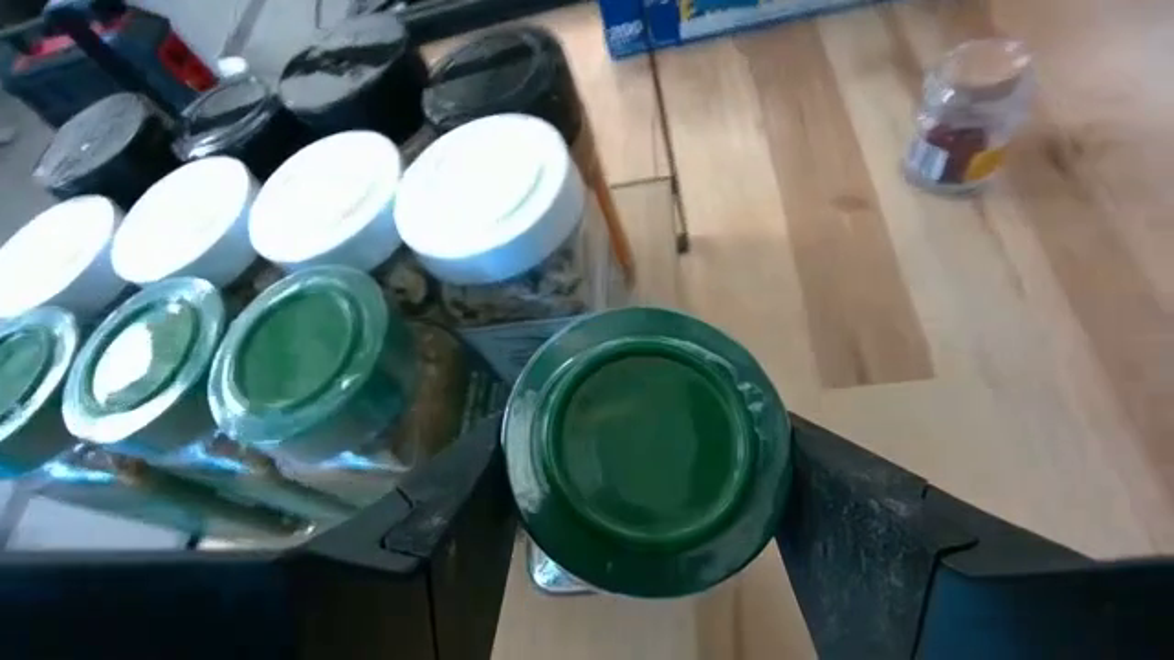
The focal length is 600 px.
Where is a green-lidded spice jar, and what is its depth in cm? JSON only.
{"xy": [646, 450], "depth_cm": 8.5}
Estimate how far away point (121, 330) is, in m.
0.151
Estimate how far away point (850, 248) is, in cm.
27.9
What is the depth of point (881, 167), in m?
0.296
